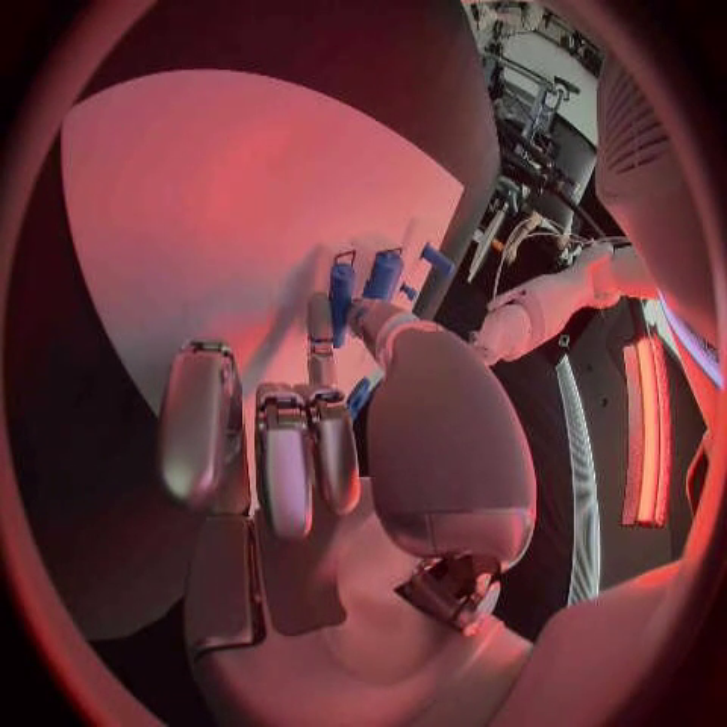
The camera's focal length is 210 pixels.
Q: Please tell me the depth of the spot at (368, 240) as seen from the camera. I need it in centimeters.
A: around 14.8 centimeters
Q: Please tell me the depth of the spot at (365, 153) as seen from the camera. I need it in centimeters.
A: around 9.8 centimeters
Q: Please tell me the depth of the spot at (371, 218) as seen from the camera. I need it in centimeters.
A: around 13.7 centimeters
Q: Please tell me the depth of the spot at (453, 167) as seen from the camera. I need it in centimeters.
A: around 19.0 centimeters
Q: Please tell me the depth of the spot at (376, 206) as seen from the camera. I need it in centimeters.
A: around 13.3 centimeters
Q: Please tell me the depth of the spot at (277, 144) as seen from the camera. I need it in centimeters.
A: around 6.2 centimeters
